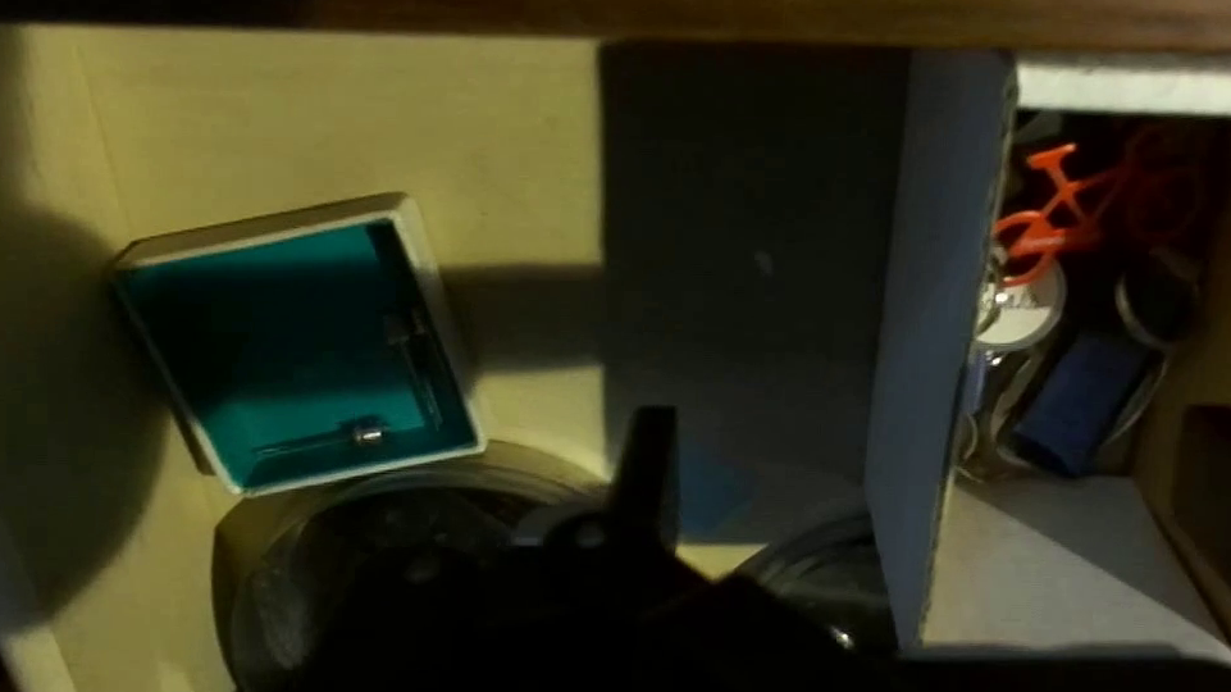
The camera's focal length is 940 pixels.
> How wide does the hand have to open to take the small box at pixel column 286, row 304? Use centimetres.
7.4 cm
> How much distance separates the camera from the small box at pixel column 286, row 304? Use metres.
0.241 m
